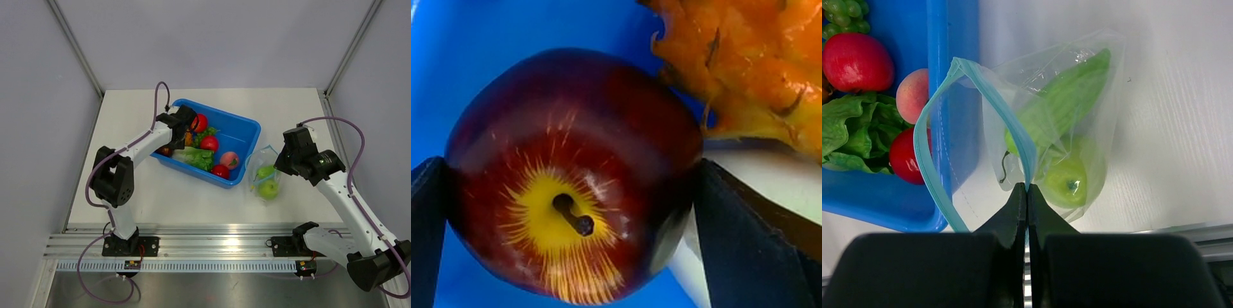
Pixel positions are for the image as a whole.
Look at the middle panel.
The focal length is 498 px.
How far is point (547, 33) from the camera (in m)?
0.160
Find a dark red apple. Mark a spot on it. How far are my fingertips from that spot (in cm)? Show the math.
Where the fingertips would meet: pixel (577, 176), depth ≈ 14.9 cm
Dark red apple: pixel (575, 176), depth ≈ 11.9 cm
Ahead = object depth - fingertip depth = 11.9 - 14.9 = -3.0 cm
Right of the fingertips ≈ 0.0 cm
Down from the fingertips ≈ -0.4 cm
Total distance = sqrt(ahead^2 + right^2 + down^2) = sqrt((-3.0)^2 + 0.0^2 + (-0.4)^2) = 3.0 cm
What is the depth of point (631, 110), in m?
0.124
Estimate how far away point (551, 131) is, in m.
0.120
